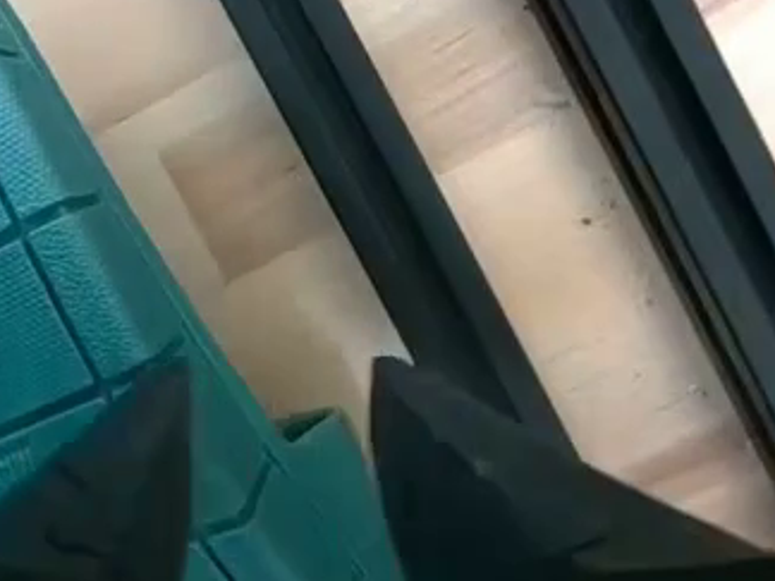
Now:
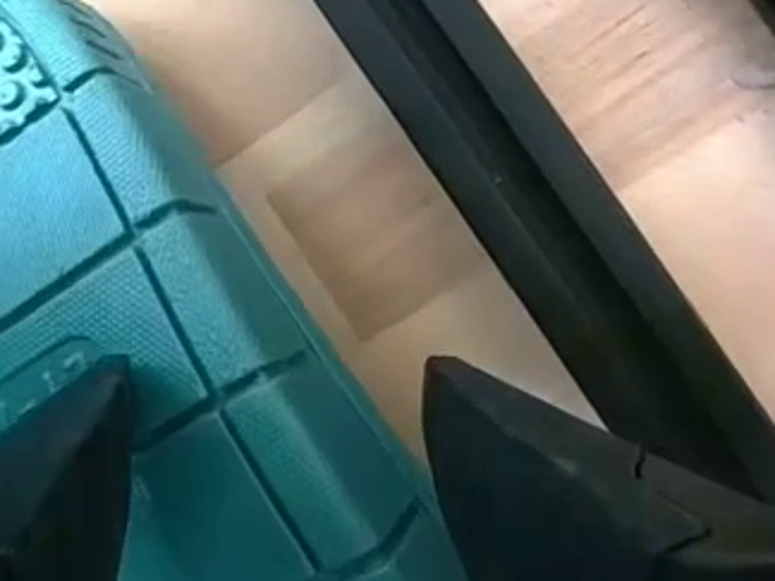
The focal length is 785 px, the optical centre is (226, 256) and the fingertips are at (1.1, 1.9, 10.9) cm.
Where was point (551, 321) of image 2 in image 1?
[378, 275]
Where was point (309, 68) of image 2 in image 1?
[202, 47]
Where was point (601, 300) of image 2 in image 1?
[418, 261]
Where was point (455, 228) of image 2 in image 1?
[312, 196]
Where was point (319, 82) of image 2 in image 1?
[209, 60]
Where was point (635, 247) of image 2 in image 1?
[446, 221]
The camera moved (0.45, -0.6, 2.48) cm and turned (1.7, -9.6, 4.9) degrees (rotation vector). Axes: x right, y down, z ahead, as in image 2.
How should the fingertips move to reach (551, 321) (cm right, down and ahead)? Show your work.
Same point in image 1: (378, 275)
Lens distortion: small
Without the rotation = (378, 275) rotated by (-1.7, 9.6, -4.9) degrees = (523, 280)
Disparity in y = 280 − 321 = -41 px
Pixels from centre = 280 − 256 = 24 px
Depth = (focal length × move down − pixels from centre × move ahead) ÷ disparity = (785 × (-0.6) − 24 × 2.48) ÷ (-41) = (-471 − 59.52) ÷ (-41) = -530.52 ÷ (-41) = 12.9 cm
Right of the camera = (x − centre x) × depth ÷ focal length = (551 − 226) × 12.9 ÷ 785 = 5.3 cm
Down from the camera = (y − centre y) × depth ÷ focal length = (321 − 256) × 12.9 ÷ 785 = 1.1 cm
Offset = (right, down, depth) − fingertips = (5.3, 1.1, 12.9) − (1.1, 1.9, 10.9) = (4.2, -0.8, 2.0) cm
Between the fingers? no
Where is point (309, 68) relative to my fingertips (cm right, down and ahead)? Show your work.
Same point in image 1: (202, 47)
Lens distortion: small, but the point shifts too little to triangulate reliably
Depth by eye ≈ 14.1 cm
Right of the camera = (x − centre x) × depth ÷ focal length = (309 − 226) × 14.1 ÷ 785 = 1.5 cm
Down from the camera = (y − centre y) × depth ÷ focal length = (68 − 256) × 14.1 ÷ 785 = -3.4 cm
Offset = (right, down, depth) − fingertips = (1.5, -3.4, 14.1) − (1.1, 1.9, 10.9) = (0.4, -5.3, 3.2) cm
Between the fingers? no
